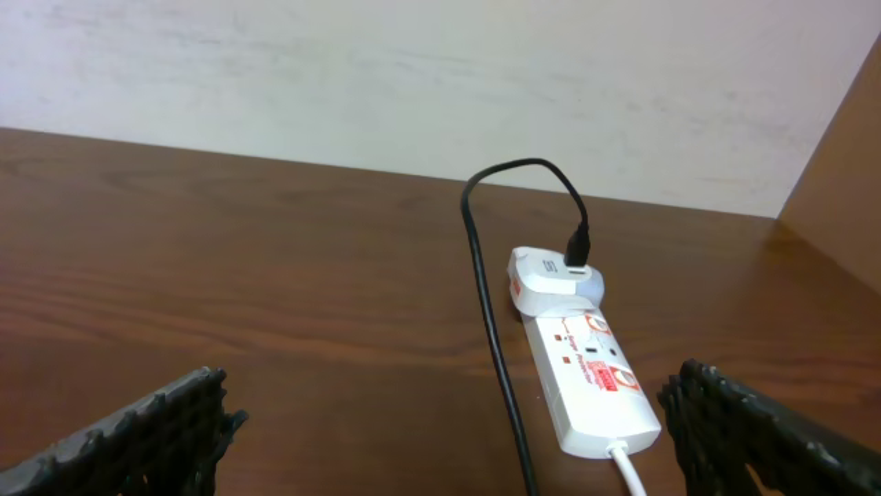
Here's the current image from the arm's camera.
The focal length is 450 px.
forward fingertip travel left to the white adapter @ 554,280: 23cm
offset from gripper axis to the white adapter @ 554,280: 9cm right; 10cm down
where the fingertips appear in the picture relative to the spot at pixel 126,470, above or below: above
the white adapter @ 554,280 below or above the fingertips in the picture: above
